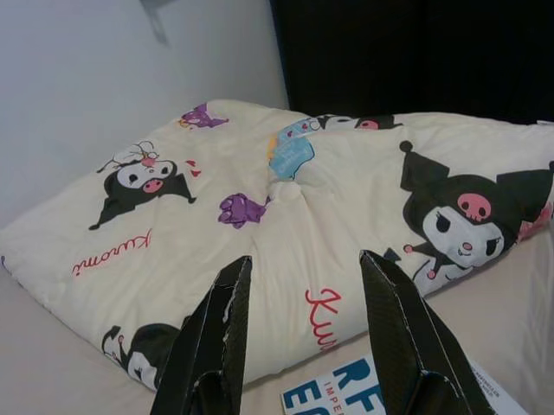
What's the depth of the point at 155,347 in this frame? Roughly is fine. 0.41 meters
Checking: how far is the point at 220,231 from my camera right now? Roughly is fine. 0.55 meters
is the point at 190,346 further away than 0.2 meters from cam no
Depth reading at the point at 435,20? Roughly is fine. 0.95 meters
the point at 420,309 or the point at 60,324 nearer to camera the point at 420,309
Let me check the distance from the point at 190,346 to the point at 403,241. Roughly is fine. 0.38 meters
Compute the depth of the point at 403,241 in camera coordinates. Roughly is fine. 0.42 meters
